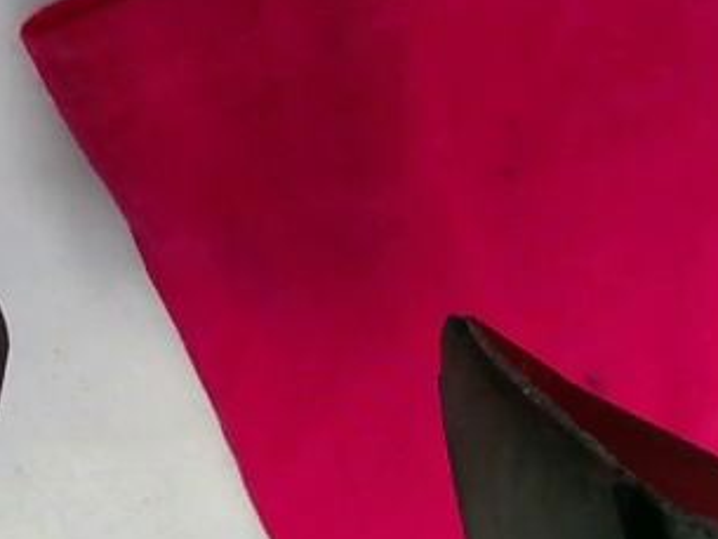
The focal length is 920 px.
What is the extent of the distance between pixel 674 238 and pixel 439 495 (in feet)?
0.330

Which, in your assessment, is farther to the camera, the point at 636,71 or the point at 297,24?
the point at 636,71

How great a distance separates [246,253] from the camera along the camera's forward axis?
210 millimetres

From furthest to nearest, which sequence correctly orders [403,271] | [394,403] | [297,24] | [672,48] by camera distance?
[394,403] → [403,271] → [672,48] → [297,24]

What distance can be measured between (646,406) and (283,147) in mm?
136

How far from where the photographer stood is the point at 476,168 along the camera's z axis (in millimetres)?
208

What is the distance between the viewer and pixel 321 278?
0.219m

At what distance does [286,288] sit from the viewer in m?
0.218

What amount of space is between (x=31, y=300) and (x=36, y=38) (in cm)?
6.6

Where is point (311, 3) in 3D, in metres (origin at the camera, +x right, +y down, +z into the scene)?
(-0.009, -0.052, 0.176)

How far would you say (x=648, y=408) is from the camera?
0.269 meters

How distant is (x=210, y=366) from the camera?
0.230m

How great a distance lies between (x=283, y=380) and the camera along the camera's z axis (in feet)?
0.775

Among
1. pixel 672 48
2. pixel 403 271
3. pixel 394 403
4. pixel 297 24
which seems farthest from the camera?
pixel 394 403

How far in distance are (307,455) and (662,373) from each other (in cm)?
9.9

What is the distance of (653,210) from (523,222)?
1.25 inches

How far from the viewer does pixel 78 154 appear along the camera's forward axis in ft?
0.615

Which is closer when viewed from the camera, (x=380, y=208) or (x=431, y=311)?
(x=380, y=208)

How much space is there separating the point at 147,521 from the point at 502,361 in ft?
0.571

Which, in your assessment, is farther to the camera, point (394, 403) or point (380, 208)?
point (394, 403)

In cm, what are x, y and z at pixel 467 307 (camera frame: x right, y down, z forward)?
(2.6, 0.9, 23.2)

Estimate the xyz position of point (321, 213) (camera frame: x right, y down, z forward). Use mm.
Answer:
(-9, -13, 208)

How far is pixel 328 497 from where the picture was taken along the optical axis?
26.8 centimetres
